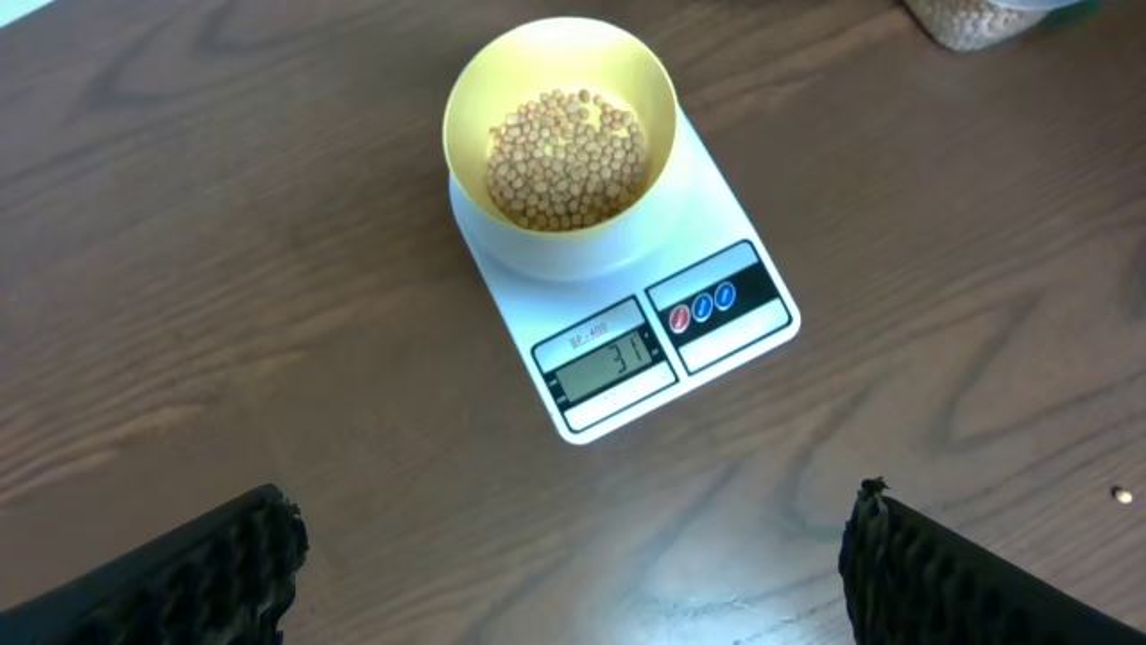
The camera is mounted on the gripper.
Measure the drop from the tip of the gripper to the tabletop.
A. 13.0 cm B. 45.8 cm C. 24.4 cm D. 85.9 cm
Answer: C
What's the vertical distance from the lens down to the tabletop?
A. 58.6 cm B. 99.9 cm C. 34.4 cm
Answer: C
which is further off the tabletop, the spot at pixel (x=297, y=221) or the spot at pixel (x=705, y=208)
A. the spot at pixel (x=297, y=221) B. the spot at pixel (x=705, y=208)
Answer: B
